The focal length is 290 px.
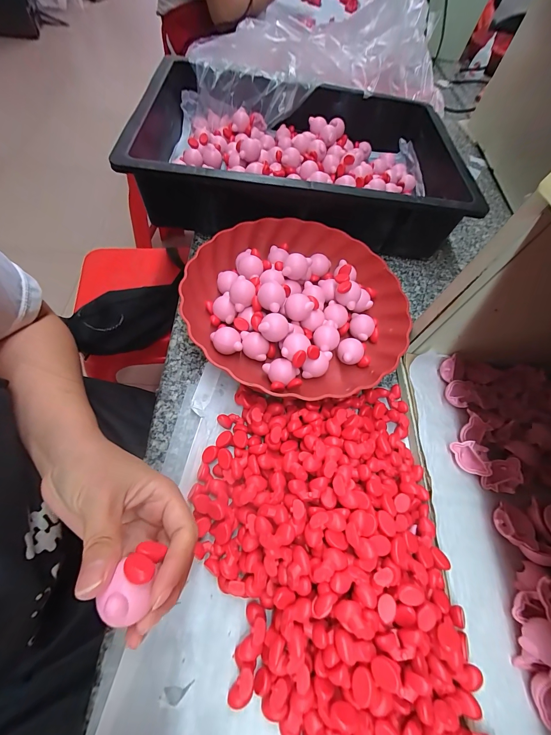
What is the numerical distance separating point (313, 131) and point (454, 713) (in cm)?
70.8

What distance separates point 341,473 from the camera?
0.766 ft

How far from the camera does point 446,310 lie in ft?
0.873

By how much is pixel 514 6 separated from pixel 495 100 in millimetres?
1774

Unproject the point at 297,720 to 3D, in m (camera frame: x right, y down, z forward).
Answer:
(0.014, 0.228, 0.189)

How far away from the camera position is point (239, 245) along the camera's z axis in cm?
36.7

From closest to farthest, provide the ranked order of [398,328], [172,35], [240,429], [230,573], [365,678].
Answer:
[365,678] → [230,573] → [240,429] → [398,328] → [172,35]

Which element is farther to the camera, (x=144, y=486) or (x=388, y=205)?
(x=388, y=205)

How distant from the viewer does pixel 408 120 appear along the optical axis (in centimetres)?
50.8

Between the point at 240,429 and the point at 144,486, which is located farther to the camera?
the point at 240,429

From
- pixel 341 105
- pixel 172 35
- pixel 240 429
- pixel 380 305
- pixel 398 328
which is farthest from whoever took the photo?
pixel 172 35

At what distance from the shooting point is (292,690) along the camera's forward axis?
0.629 ft

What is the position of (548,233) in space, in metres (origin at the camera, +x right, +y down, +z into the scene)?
(0.179, -0.088, 0.193)

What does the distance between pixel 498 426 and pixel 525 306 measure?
11.8 centimetres

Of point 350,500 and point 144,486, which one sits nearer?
point 144,486

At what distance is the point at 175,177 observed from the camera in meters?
0.333

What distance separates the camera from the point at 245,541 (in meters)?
0.226

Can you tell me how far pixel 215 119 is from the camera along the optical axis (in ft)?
1.665

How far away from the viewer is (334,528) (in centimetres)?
21.1

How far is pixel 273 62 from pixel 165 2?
809 mm

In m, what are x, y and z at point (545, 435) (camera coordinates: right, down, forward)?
(0.269, 0.067, 0.292)

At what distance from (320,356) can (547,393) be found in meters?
0.252
